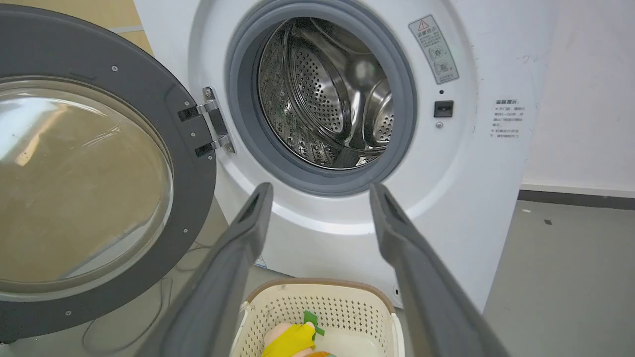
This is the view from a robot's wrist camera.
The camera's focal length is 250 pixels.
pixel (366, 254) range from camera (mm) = 489
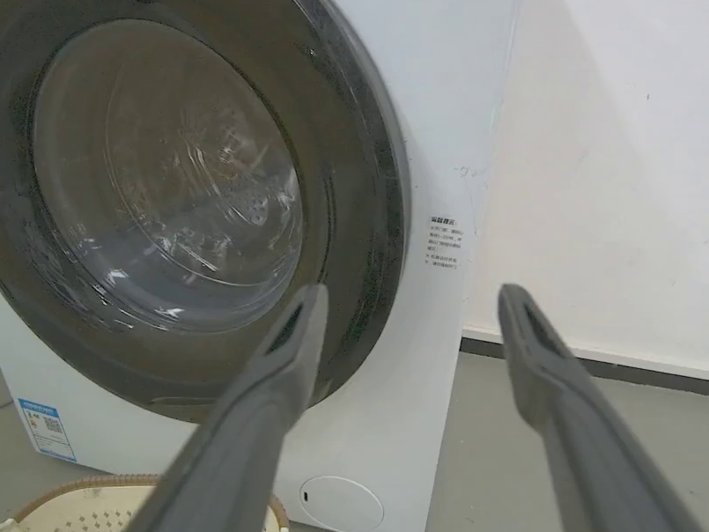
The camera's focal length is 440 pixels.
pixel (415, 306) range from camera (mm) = 408
